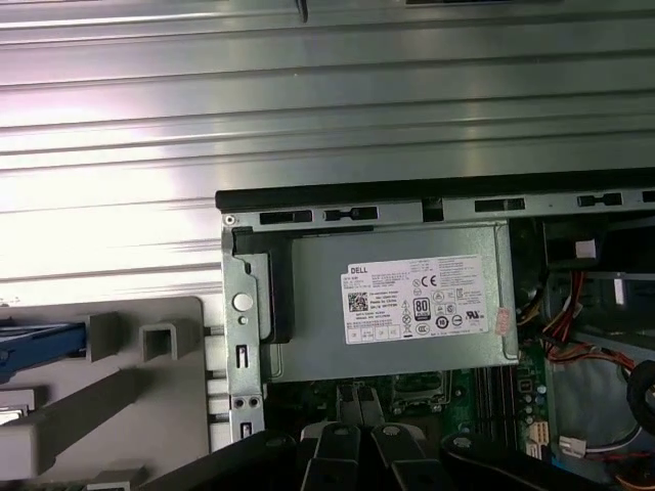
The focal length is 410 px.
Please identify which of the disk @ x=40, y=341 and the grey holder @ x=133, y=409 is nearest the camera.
disk
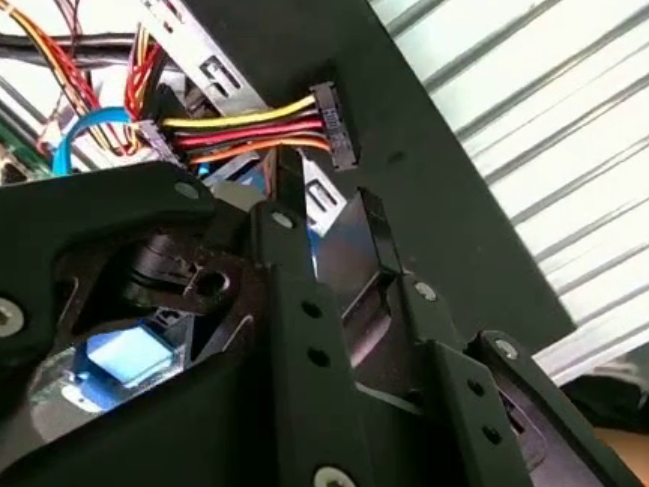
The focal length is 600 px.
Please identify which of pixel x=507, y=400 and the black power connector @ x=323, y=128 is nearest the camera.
pixel x=507, y=400
